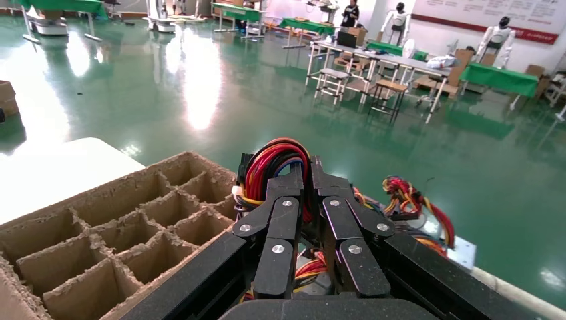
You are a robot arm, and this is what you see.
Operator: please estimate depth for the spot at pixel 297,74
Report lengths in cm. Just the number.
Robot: 574.4
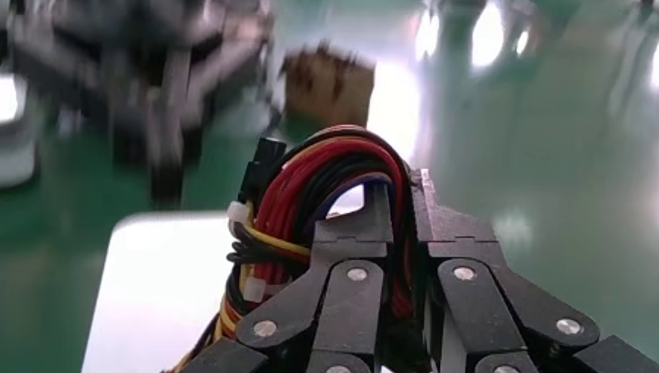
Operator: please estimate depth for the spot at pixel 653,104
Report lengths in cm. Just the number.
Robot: 409.6
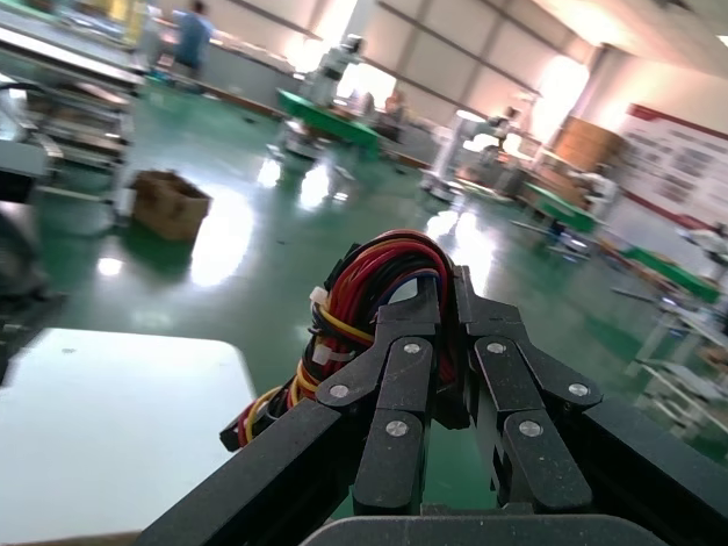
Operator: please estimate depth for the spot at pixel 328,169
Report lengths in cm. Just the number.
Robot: 658.7
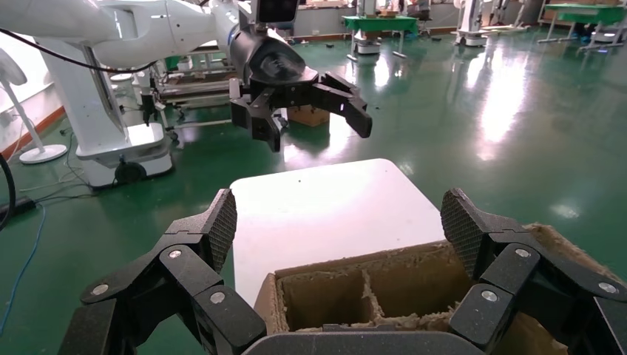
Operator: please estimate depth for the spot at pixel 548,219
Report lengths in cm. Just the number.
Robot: 213.4
